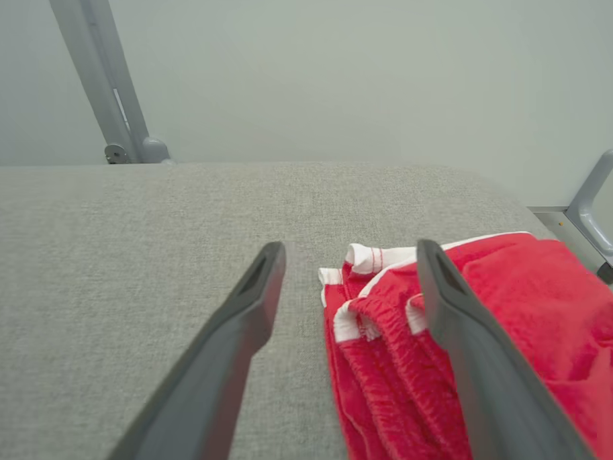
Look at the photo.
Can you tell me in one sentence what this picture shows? Two blurry dark gripper fingers reach over a grey surface towards a crumpled piece of fabric in red and white, with a pale wall or panel behind.
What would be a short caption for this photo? Gripper reaching for crumpled cloth
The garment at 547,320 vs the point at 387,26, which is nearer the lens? The garment at 547,320
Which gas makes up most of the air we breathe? Nitrogen
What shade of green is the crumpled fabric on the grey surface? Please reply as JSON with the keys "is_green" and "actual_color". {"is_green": false, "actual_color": "red with white edges"}
